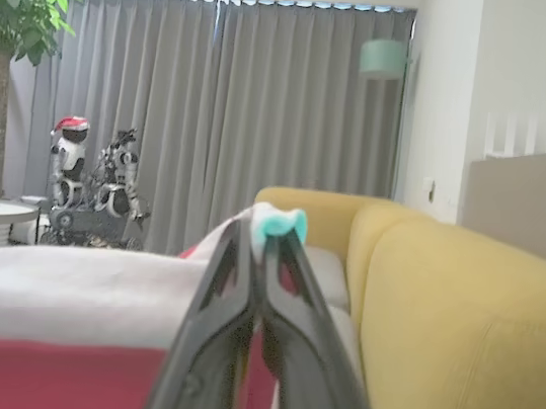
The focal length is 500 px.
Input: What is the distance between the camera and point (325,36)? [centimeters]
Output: About 385.0 centimeters
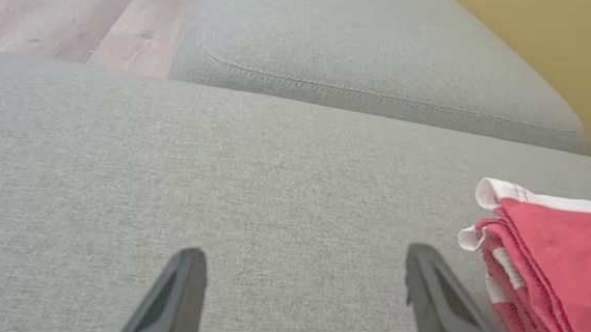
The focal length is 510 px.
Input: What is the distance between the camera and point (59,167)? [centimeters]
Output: About 28.3 centimeters
